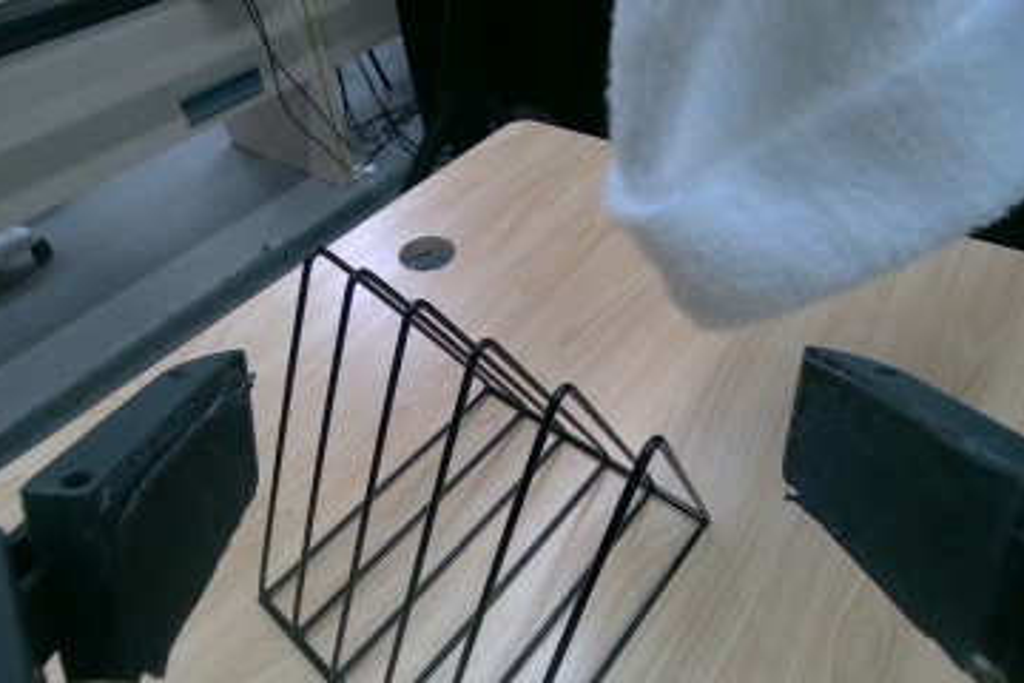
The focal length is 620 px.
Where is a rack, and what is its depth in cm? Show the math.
Pixel: (462, 493)
Edges: (279, 433), (629, 636)
Apparent size = √((629 - 279)² + (636 - 433)²) = 405 px
Physical size ≈ 24.5 cm
Distance from the camera = focal length × physical size / apparent size = 620 × 24.5 / 405 = 37.5 cm
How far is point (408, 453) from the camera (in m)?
0.393
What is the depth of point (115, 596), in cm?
6.2
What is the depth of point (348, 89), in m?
2.016
